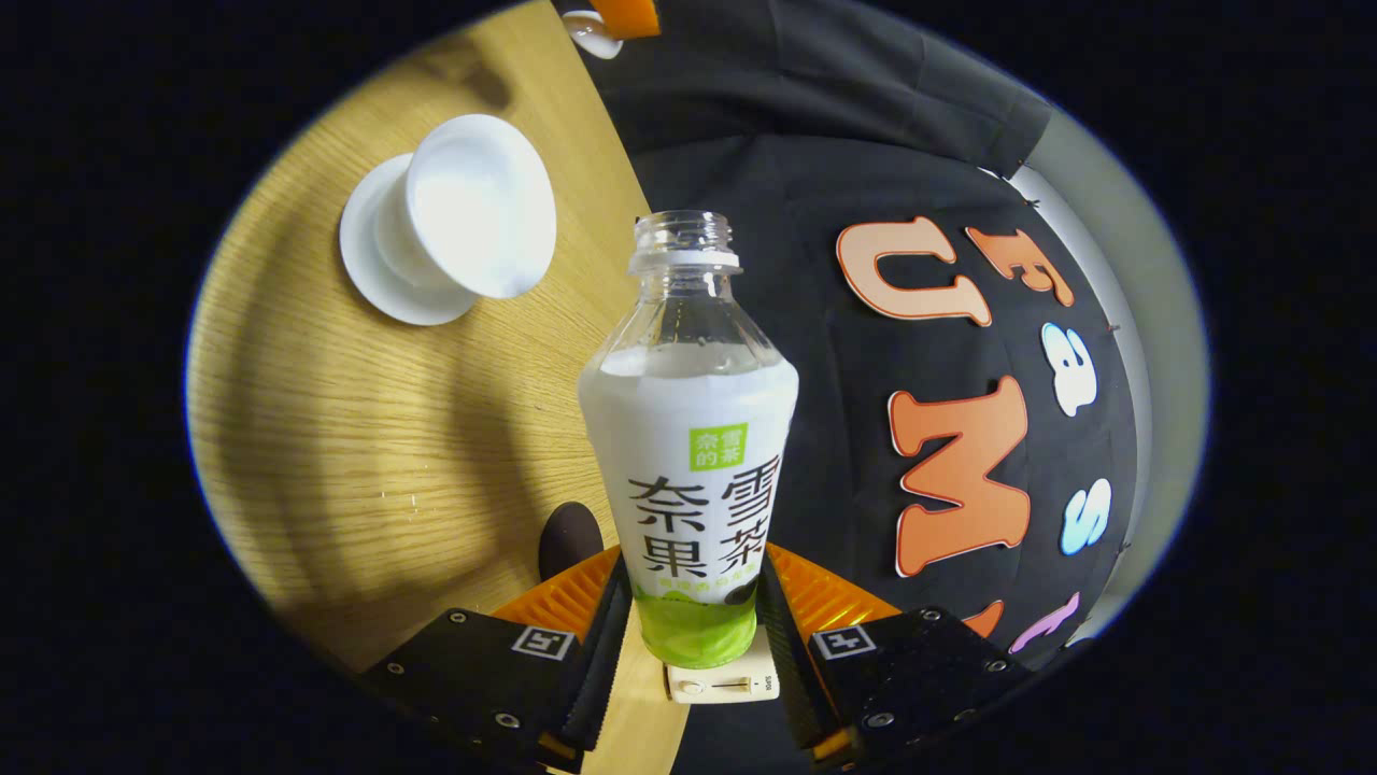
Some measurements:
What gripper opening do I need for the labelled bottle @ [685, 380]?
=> approx. 2.0 inches
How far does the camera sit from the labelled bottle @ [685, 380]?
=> approx. 2.9 inches
